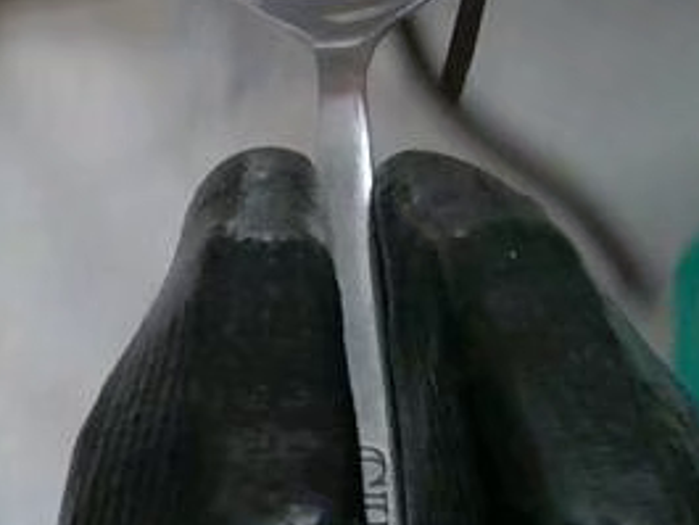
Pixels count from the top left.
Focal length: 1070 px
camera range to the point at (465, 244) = 2.9 inches
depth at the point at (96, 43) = 34.6 inches
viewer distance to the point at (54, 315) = 30.3 inches
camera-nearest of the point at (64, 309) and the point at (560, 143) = The point at (64, 309)
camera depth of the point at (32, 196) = 31.8 inches
